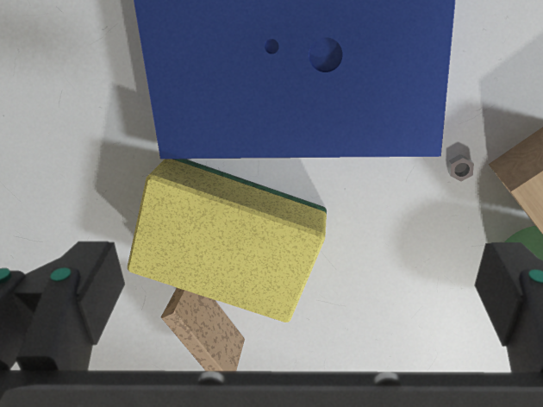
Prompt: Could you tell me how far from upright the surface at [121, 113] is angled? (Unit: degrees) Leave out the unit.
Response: 90

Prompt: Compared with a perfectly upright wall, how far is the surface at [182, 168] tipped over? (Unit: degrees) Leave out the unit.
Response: 1

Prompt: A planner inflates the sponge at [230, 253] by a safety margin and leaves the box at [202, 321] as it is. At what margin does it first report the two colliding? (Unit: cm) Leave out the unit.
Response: 1.1

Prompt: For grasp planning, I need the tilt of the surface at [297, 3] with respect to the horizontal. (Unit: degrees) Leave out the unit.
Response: 0

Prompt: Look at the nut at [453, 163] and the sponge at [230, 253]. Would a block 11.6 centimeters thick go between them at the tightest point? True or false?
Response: false

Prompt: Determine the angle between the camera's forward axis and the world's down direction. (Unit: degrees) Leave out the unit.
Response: 26

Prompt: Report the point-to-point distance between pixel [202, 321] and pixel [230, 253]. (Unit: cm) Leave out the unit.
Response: 6.4

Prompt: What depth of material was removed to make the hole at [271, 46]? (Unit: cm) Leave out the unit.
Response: 0.4

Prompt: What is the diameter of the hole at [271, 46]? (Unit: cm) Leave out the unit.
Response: 0.7

